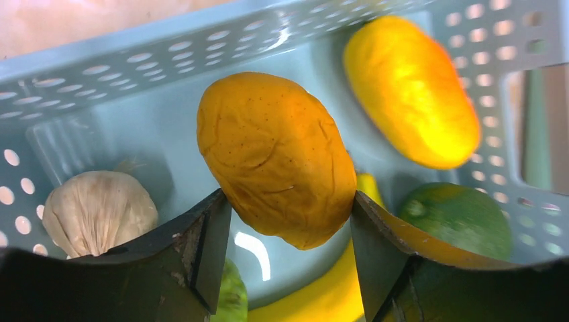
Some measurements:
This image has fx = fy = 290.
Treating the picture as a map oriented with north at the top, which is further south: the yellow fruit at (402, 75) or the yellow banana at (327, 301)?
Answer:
the yellow banana
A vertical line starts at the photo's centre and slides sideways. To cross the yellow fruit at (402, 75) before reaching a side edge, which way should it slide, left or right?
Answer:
right
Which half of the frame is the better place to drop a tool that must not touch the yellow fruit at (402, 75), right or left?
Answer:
left
